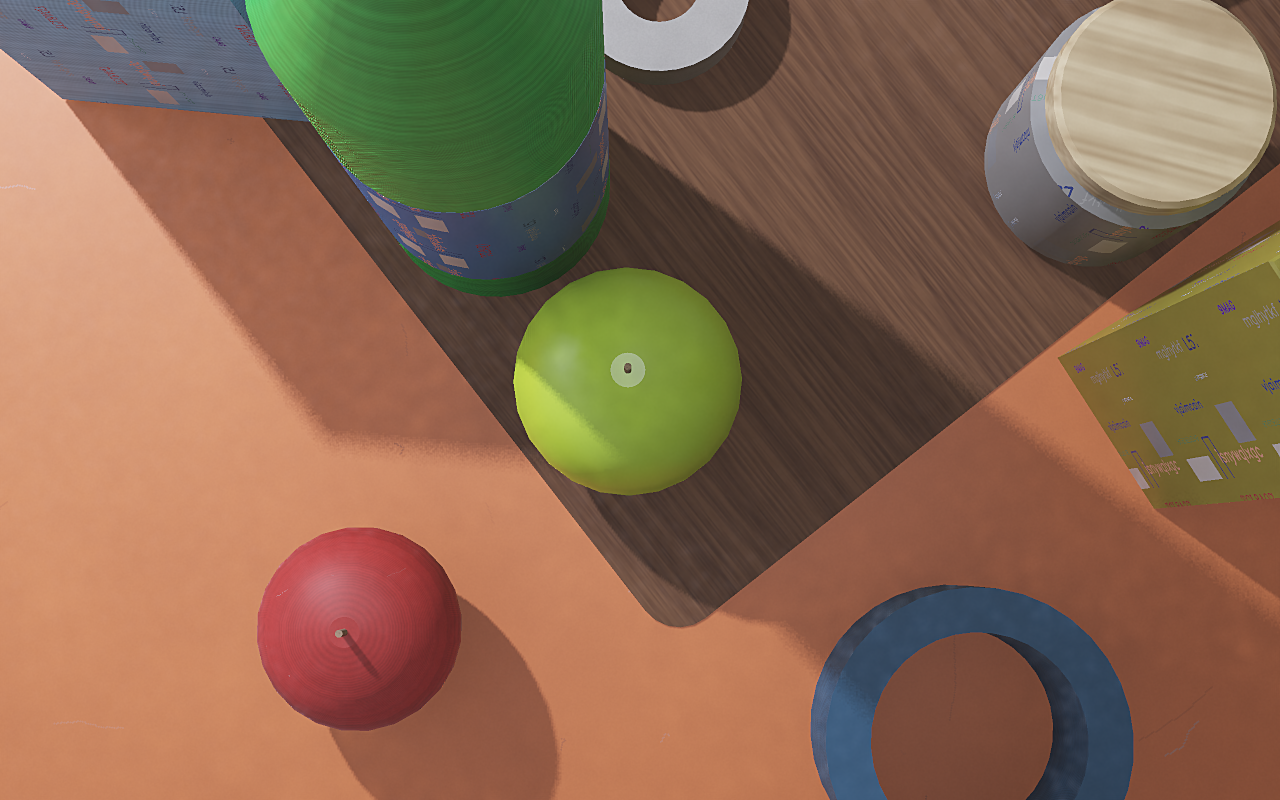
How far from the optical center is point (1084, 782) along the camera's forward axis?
22.30 inches

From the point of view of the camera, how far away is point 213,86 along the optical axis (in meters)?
0.595

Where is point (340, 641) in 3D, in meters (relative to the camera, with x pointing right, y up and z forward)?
(-0.101, -0.081, 0.551)

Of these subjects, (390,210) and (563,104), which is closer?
(563,104)

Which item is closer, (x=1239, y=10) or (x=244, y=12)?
(x=244, y=12)

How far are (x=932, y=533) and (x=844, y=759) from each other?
0.101 meters

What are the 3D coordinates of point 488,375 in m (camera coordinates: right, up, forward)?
(-0.058, 0.009, 0.626)

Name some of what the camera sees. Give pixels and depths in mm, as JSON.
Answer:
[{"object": "jar", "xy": [1130, 129], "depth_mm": 537}]

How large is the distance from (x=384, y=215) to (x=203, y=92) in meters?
0.126

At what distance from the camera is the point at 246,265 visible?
63.0 centimetres

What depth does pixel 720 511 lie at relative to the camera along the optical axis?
2.040 feet

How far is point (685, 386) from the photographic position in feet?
1.818

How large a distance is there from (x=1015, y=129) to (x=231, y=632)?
0.343m

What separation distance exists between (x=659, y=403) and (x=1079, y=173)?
159mm

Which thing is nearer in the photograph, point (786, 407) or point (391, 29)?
point (391, 29)

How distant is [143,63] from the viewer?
573mm

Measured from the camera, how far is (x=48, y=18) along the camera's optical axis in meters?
0.530

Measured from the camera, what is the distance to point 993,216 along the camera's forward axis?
63.3 centimetres
